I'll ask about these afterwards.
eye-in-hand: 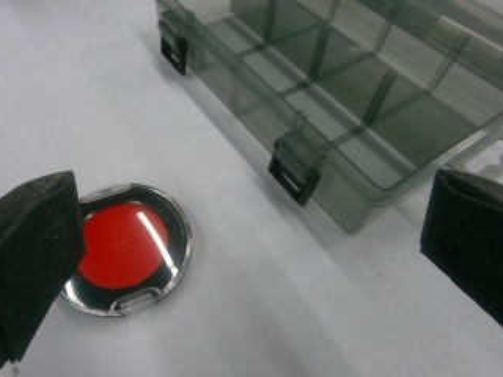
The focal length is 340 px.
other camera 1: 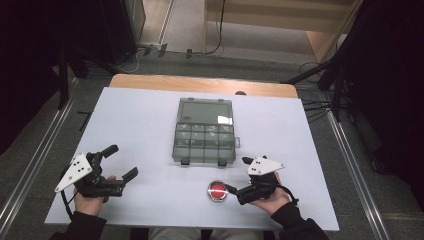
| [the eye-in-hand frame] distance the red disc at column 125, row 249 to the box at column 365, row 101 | 153 millimetres |
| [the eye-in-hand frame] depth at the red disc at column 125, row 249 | 144 millimetres |
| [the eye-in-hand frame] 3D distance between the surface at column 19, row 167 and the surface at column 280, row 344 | 154 millimetres |
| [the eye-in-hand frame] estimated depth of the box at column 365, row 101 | 201 millimetres |
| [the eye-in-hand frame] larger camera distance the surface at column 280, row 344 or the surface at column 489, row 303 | the surface at column 280, row 344 |
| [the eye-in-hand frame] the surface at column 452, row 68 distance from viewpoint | 219 millimetres |
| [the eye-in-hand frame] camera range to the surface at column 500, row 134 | 164 millimetres |
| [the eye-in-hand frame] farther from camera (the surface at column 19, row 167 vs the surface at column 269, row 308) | the surface at column 19, row 167 |
